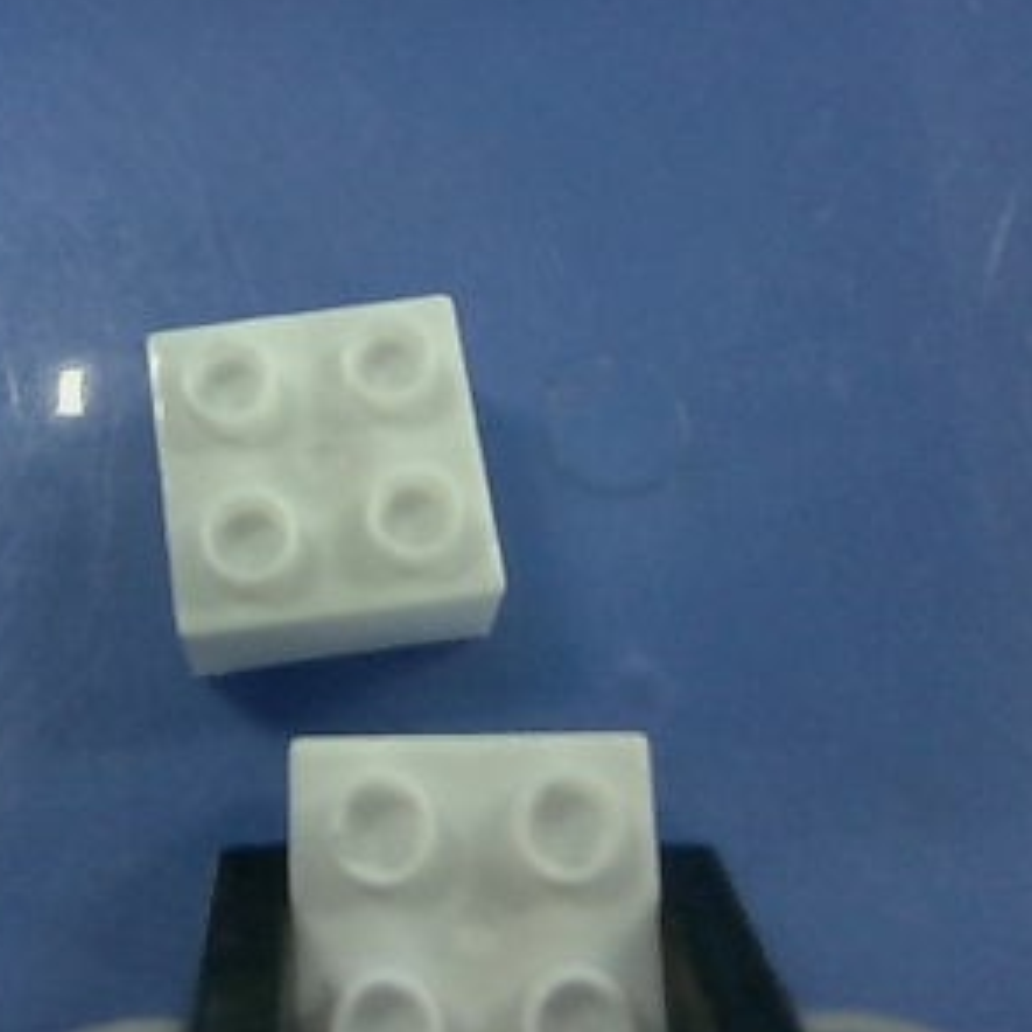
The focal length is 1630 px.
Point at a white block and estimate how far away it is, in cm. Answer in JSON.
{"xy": [474, 872], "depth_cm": 13.7}
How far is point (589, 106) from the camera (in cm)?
19.9
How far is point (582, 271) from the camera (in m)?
0.190
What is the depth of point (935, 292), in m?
0.189
